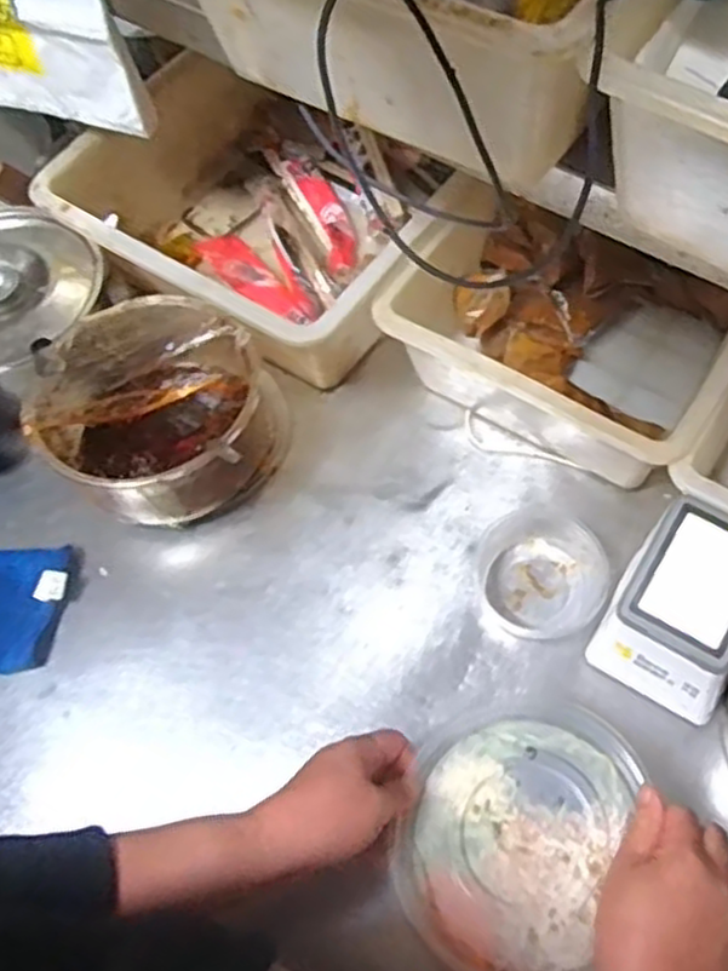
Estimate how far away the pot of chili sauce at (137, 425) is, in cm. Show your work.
Edge pixels: (20, 414), (289, 414)
True size ≈ 22.1 cm
Apparent size = 289 − 20 = 269 px
Focal length ≈ 870 px
Distance = focal length × true size / apparent size = 870 × 22.1 / 269 = 71.5 cm
